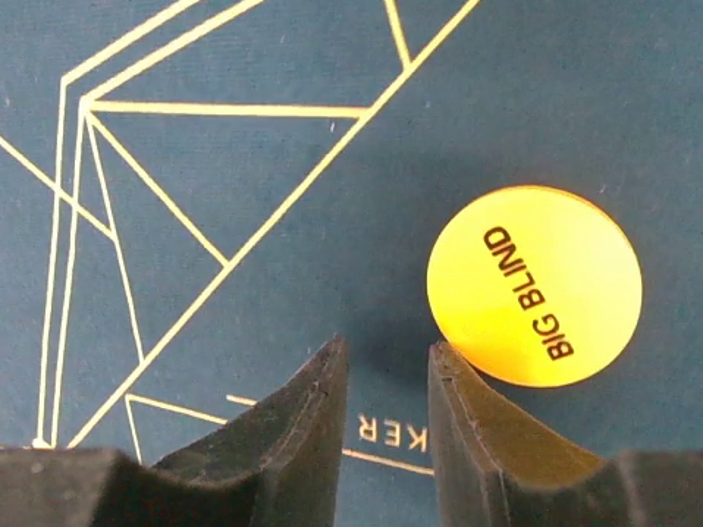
What is the distance between the camera and pixel [303, 445], in cm? A rough figure will do. Leave out the unit.
8

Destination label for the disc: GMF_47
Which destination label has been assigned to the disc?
The destination label assigned to the disc is GMF_47.

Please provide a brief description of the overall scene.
A dark blue surface is decorated with yellow geometric lines and some partly hidden lettering. A round yellow disc marked "BIG BLIND" rests on the right side of the surface. Two dark gripper fingers extend into the view from the bottom edge, with an open gap between them.

Could you tell me how far apart pixel [213, 442] and the dark-blue mat located at [687, 82] really are, in cm? A rough figure will do. Leave out the unit.
10

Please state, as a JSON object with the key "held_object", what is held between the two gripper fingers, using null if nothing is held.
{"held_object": null}

The dark-blue mat located at [687, 82] vs pixel [213, 442], which is nearer the lens?
pixel [213, 442]

I'd like the distance from the camera to pixel [336, 517]. Answer in cm. A rough figure will do. Leave out the unit.
18

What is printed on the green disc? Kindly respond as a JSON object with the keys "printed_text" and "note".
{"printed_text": "BIG BLIND", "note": "The disc is yellow rather than green."}

